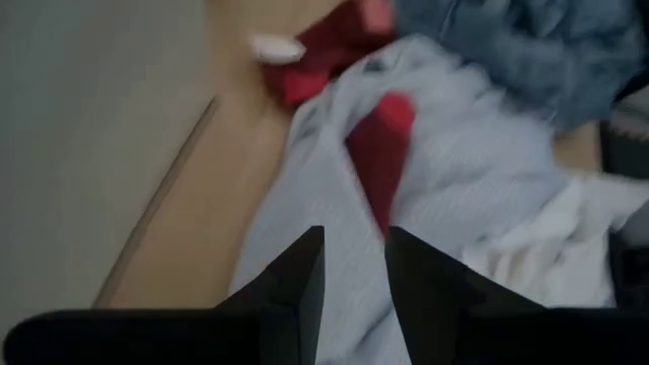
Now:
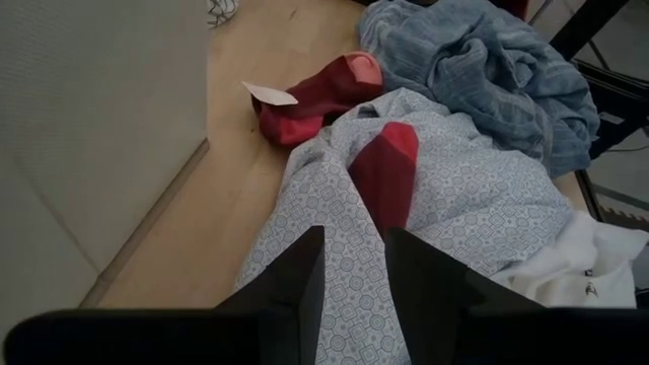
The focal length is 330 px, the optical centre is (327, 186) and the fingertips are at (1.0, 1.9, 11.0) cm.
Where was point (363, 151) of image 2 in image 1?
[360, 124]
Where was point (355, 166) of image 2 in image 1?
[351, 139]
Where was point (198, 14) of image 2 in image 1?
out of view
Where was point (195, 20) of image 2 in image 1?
out of view
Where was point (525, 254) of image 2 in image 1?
[505, 227]
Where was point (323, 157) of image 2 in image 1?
[321, 131]
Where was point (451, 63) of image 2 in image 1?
[468, 11]
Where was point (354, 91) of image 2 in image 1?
[363, 39]
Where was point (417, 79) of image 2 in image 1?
[432, 23]
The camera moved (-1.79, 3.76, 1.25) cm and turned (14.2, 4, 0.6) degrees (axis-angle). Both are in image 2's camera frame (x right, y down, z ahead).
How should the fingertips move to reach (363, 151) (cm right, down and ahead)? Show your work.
Same point in image 1: (360, 124)
Lens distortion: small
Corrected for the turn = (360, 124) rotated by (-14.2, -4, -0.6) degrees = (336, 206)
Shift in y = 206 - 151 = 55 px
Pixels from centre = 206 - 186 = 20 px
Depth = (focal length * move down - pixels from centre * move ahead) / shift = (330 * 3.76 - 20 * 1.25) / 55 = (1240.8 - 25) / 55 = 1215.8 / 55 = 22.1 cm
Right of the camera = (x - centre x) * depth / focal length = (363 - 327) * 22.1 / 330 = 2.4 cm
Down from the camera = (y - centre y) * depth / focal length = (151 - 186) * 22.1 / 330 = -2.3 cm
From the fingertips = (right, down, depth) - fingertips = (2.4, -2.3, 22.1) - (1.0, 1.9, 11.0) = (1.4, -4.2, 11.1) cm
Would closing now pinch that exact spot? no
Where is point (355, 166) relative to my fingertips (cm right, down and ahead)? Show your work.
Same point in image 1: (351, 139)
Lens distortion: small
Corrected for the turn = (351, 139) rotated by (-14.2, -4, -0.6) degrees = (328, 221)
Shift in y = 221 - 166 = 55 px
Pixels from centre = 221 - 186 = 35 px
Depth = (focal length * move down - pixels from centre * move ahead) / shift = (330 * 3.76 - 35 * 1.25) / 55 = (1240.8 - 43.75) / 55 = 1197.05 / 55 = 21.8 cm
Right of the camera = (x - centre x) * depth / focal length = (355 - 327) * 21.8 / 330 = 1.8 cm
Down from the camera = (y - centre y) * depth / focal length = (166 - 186) * 21.8 / 330 = -1.3 cm
From the fingertips = (right, down, depth) - fingertips = (1.8, -1.3, 21.8) - (1.0, 1.9, 11.0) = (0.8, -3.2, 10.8) cm
Would closing now pinch that exact spot? no
